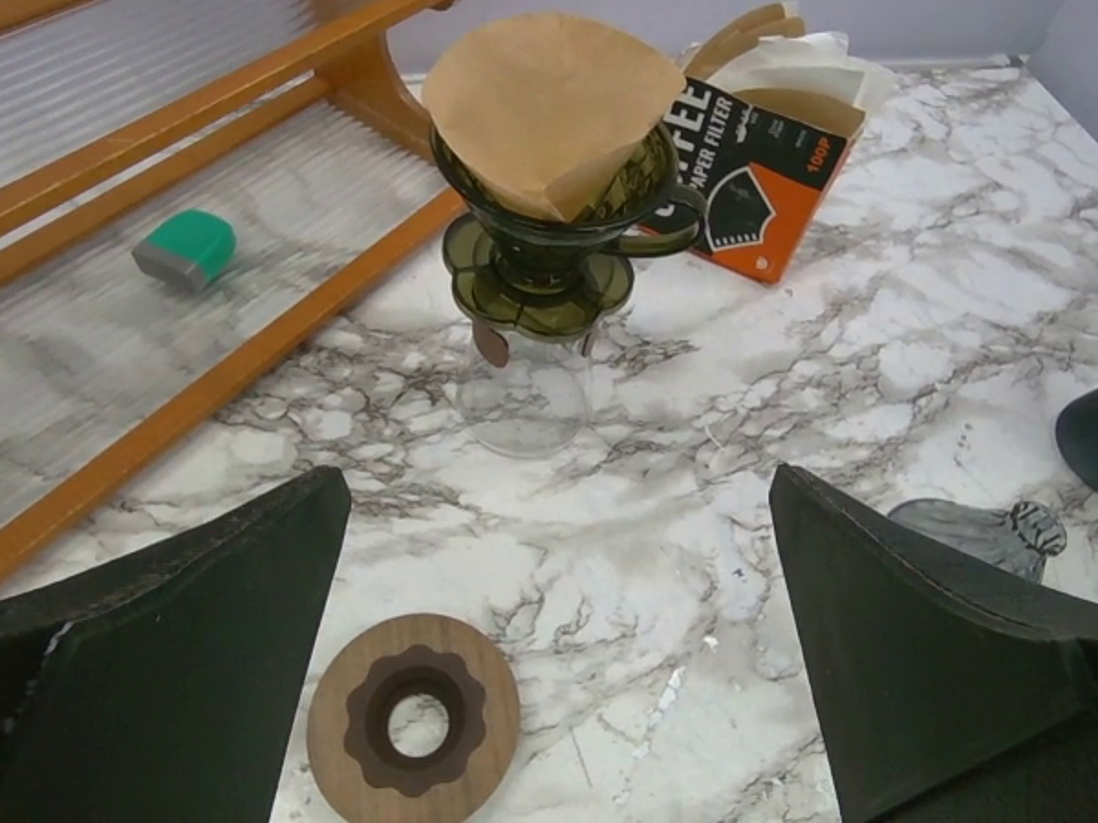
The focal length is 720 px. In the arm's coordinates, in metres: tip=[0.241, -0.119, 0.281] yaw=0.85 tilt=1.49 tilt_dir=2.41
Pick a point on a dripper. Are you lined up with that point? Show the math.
Dripper: pixel (540, 247)
Spot straight below the gripper: (497, 717)
Offset right in the image ~ -0.001 m
Offset up in the image ~ 0.157 m
Image right, in the arm's axes = (cos(yaw), sin(yaw)) = (cos(0.85), sin(0.85)) = (0.660, 0.751)
Image up, in the arm's axes = (-sin(yaw), cos(yaw)) = (-0.751, 0.660)
Move = offset right * image right + offset up * image up = -0.001 * (0.660, 0.751) + 0.157 * (-0.751, 0.660) = (-0.119, 0.103) m
Goal = tip + move = (0.241, -0.119) + (-0.119, 0.103) = (0.122, -0.016) m
Length of the move = sqrt((-0.119)**2 + 0.103**2) = 0.157 m
Lined up (within 0.02 m)? 0.157 >= 0.02, so no
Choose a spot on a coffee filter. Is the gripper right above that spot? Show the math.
Coffee filter: pixel (549, 101)
Spot straight below the gripper: (497, 717)
Offset right in the image ~ -0.004 m
Offset up in the image ~ 0.194 m
Image right, in the arm's axes = (cos(yaw), sin(yaw)) = (cos(0.85), sin(0.85)) = (0.660, 0.751)
Image up, in the arm's axes = (-sin(yaw), cos(yaw)) = (-0.751, 0.660)
Move = offset right * image right + offset up * image up = -0.004 * (0.660, 0.751) + 0.194 * (-0.751, 0.660) = (-0.148, 0.125) m
Goal = tip + move = (0.241, -0.119) + (-0.148, 0.125) = (0.093, 0.006) m
Length of the move = sqrt((-0.148)**2 + 0.125**2) = 0.194 m
Lined up (within 0.02 m)? 0.194 >= 0.02, so no
